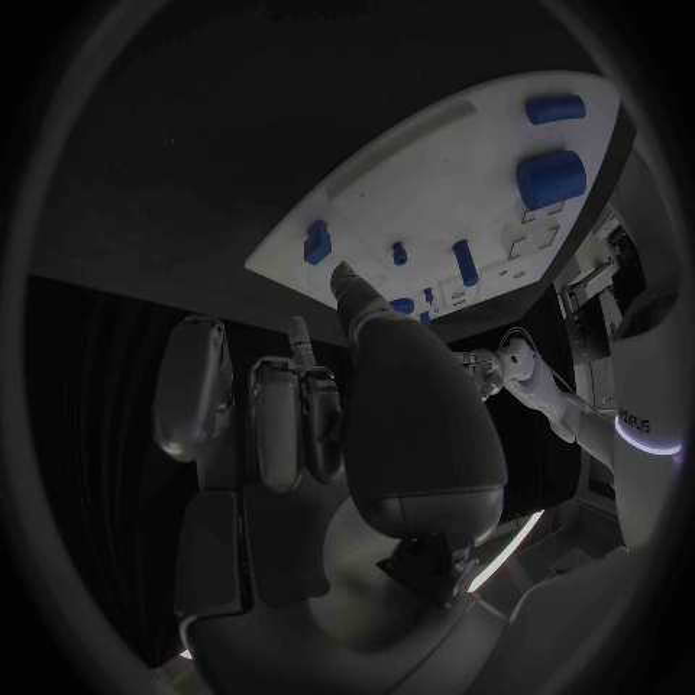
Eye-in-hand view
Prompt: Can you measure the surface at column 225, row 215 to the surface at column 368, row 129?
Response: about 0.120 metres

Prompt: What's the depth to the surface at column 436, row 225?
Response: about 0.147 metres

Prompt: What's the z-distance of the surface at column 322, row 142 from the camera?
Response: about 0.097 metres

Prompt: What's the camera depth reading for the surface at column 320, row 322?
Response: about 0.361 metres

